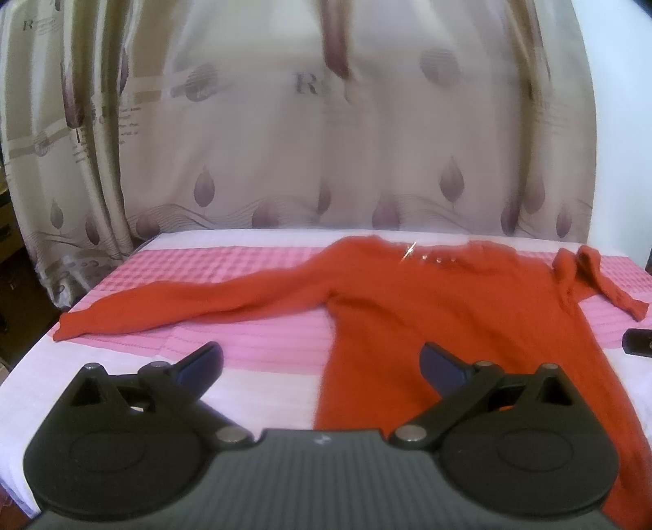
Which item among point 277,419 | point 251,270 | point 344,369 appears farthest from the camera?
point 251,270

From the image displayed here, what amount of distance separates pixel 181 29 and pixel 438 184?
0.611 m

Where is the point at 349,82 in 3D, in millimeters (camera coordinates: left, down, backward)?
(-46, -333, -469)

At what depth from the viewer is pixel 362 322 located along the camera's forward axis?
0.339 meters

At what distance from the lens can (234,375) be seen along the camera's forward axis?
0.931 ft

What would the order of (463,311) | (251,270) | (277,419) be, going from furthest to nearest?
(251,270), (463,311), (277,419)

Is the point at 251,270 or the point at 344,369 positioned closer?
the point at 344,369

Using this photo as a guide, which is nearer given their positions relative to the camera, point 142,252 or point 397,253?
point 397,253

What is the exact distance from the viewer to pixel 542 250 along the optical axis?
51.6cm

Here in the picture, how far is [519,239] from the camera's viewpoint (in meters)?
0.562

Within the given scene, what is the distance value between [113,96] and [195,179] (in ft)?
0.893

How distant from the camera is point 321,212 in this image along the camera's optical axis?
1.948ft

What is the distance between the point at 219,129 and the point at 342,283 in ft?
1.323

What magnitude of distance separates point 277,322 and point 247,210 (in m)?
0.337

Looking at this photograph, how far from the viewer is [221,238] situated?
1.959 feet

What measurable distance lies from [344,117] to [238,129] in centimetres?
20.7

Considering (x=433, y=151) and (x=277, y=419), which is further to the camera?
(x=433, y=151)

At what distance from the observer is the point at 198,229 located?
0.646 m

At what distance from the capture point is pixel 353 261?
0.455m

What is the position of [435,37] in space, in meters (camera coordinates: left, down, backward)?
(-0.204, -0.424, -0.408)

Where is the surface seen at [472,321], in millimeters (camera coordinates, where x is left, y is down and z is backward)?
(-179, 63, -334)

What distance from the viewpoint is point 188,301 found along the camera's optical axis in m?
0.371

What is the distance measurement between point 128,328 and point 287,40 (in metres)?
0.540
